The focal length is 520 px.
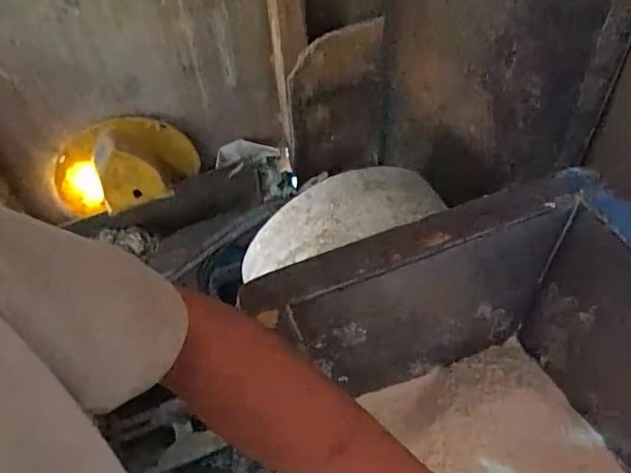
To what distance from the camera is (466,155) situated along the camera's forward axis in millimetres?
1099

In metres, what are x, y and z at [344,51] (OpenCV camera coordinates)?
(0.061, -0.377, 1.049)

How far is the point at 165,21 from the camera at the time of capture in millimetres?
1015

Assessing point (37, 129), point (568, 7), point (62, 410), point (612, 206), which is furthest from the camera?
point (37, 129)

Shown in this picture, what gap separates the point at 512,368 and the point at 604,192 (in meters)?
0.286

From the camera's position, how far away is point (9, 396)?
0.217 metres

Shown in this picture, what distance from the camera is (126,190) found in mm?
1192

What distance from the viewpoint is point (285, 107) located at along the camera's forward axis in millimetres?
1250

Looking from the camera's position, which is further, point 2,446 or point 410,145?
point 410,145

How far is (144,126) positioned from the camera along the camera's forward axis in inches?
44.73

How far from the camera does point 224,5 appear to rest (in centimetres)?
106.9

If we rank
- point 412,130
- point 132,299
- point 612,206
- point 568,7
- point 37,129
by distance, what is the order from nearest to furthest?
point 132,299
point 612,206
point 568,7
point 37,129
point 412,130

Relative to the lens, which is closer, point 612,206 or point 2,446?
point 2,446

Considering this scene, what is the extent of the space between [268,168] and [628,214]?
0.981 meters

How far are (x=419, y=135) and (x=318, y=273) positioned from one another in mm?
776

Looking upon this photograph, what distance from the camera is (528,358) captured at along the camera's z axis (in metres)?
0.695

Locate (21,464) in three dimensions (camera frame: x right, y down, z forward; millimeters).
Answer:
(-112, 87, 213)

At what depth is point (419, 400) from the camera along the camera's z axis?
2.140ft

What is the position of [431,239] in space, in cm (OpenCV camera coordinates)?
(10.8, 0.2, 47.7)

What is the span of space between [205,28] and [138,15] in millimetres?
143

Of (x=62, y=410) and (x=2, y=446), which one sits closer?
(x=2, y=446)

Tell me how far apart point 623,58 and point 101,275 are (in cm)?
62.9

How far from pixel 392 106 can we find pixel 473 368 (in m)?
0.629
